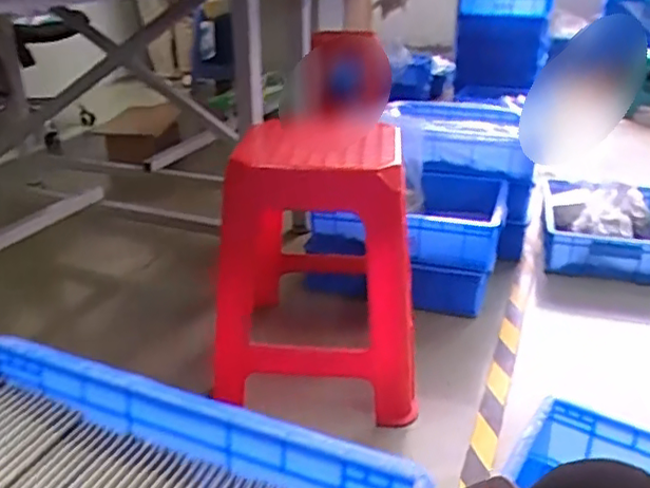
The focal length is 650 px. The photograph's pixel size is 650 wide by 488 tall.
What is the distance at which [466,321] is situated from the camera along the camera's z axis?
4.474ft

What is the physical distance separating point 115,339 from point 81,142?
87.1 centimetres

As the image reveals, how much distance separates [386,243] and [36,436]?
603 mm

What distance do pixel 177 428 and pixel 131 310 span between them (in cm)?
121.2

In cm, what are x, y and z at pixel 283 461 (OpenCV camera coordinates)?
(-3.0, 15.9, 47.5)

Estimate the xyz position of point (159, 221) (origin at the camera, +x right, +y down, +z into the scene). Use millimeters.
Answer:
(-388, -53, 1523)

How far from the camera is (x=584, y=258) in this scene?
4.780 ft

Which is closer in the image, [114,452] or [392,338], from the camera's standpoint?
[114,452]

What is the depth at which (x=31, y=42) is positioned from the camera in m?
1.921

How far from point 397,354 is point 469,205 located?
0.552m

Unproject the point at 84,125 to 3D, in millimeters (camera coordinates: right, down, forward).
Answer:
(-899, -445, 2424)

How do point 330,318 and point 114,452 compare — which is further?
point 330,318

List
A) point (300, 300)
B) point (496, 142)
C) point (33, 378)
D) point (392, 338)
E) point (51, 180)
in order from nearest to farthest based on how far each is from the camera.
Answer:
point (33, 378) → point (392, 338) → point (300, 300) → point (496, 142) → point (51, 180)

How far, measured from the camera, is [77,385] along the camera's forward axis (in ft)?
1.758

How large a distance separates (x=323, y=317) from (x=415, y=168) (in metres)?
0.402

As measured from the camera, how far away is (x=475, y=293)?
1348 millimetres

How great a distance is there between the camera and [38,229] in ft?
4.861

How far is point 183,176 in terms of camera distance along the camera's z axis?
177.3 centimetres

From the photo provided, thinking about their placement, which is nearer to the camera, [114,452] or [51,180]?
[114,452]

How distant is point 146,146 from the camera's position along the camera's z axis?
94.77 inches

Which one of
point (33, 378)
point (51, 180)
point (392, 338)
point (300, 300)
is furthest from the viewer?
point (51, 180)

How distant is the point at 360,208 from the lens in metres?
0.961

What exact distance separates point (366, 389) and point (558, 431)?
1.303ft
